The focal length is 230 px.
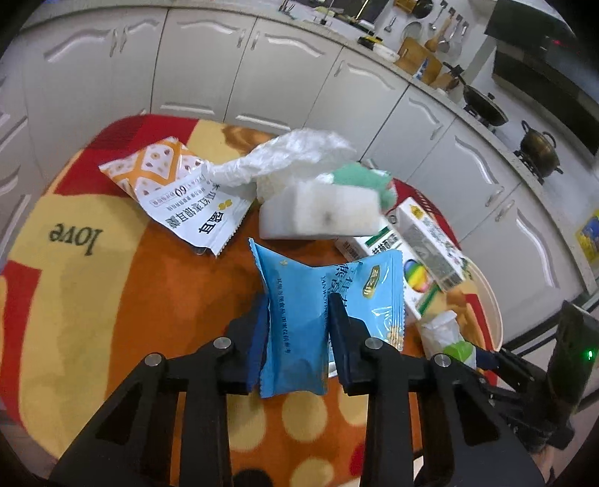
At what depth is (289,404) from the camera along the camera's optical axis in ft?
0.389

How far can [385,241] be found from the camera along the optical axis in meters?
0.205

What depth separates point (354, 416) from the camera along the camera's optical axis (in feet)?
0.410

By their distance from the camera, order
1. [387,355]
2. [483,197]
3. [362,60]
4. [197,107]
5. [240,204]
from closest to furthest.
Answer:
[387,355] → [240,204] → [483,197] → [362,60] → [197,107]

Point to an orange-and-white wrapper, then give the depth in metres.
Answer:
(179, 190), 0.163 metres

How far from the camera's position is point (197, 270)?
0.152 meters

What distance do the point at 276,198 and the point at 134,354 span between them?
13.1 centimetres

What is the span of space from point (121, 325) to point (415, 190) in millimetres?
467

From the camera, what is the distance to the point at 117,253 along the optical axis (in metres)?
0.132

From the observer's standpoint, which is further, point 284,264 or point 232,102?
point 232,102

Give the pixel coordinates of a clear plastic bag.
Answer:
(285,156)

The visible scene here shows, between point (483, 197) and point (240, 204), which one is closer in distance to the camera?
point (240, 204)

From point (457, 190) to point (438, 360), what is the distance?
0.992m

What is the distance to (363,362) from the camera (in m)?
0.072

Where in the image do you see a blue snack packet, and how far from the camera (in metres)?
(299, 313), 0.109 metres

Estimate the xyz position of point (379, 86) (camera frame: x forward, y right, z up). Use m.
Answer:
(1.056, 0.461, 0.899)

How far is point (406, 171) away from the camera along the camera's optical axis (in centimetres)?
109.5

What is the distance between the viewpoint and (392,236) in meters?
0.215

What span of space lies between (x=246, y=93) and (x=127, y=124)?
1042 mm

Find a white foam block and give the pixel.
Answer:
(322, 217)

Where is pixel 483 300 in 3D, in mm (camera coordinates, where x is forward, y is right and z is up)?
(472, 503, -155)
